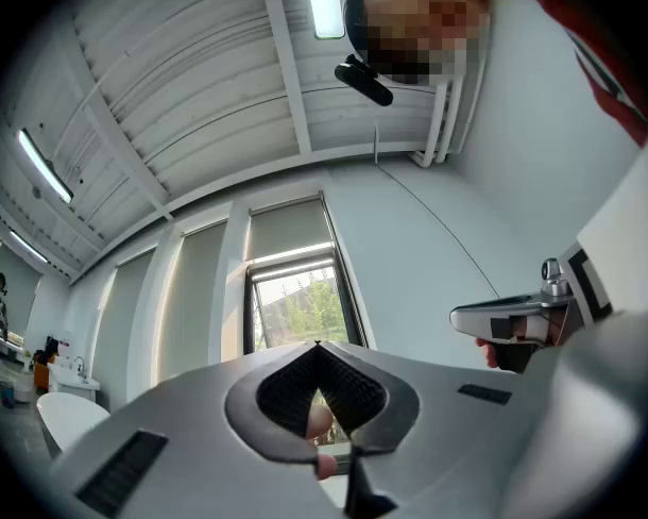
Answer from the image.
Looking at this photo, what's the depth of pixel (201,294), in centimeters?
Approx. 109 centimetres.

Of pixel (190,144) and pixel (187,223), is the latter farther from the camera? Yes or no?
Yes.

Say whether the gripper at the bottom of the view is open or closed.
Partly open.

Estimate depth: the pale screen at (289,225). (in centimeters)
Approx. 137 centimetres.

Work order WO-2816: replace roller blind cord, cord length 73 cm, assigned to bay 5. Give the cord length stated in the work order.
The cord length is 73 cm.

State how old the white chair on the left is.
Can't tell from the photo.

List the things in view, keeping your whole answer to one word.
Windows

